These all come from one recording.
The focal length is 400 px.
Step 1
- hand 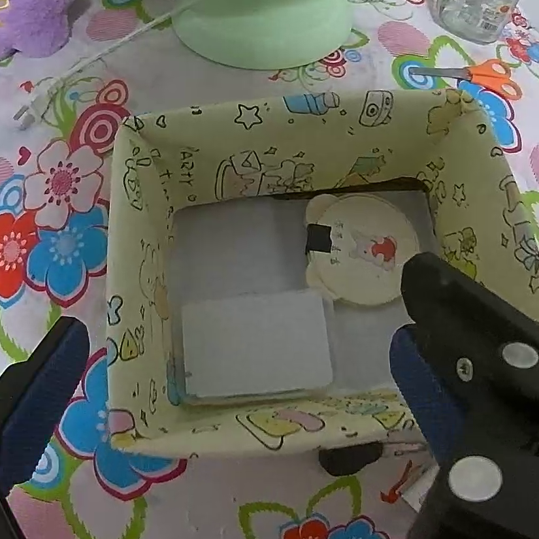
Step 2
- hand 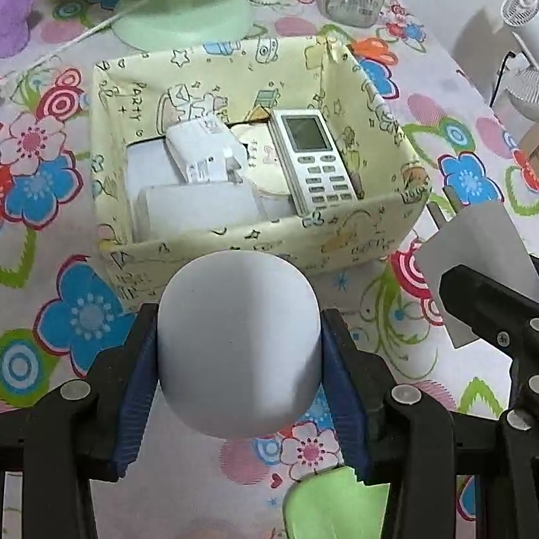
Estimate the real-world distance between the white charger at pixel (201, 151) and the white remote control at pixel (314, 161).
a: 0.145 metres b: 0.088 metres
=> b: 0.088 metres
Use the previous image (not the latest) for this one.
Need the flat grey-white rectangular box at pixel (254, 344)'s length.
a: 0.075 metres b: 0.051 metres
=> a: 0.075 metres
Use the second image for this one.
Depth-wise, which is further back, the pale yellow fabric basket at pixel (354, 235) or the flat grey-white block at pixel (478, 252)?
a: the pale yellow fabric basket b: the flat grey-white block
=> a: the pale yellow fabric basket
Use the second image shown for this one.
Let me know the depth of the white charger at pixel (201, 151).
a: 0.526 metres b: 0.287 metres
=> b: 0.287 metres
